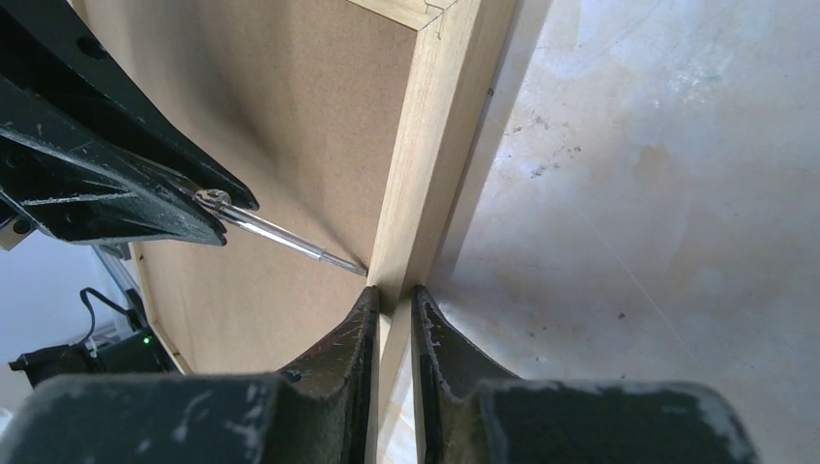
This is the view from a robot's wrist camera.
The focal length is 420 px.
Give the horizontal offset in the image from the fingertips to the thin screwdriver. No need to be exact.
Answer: About 73 mm left, I think.
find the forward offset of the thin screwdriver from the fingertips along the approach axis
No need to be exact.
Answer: The thin screwdriver: 35 mm.
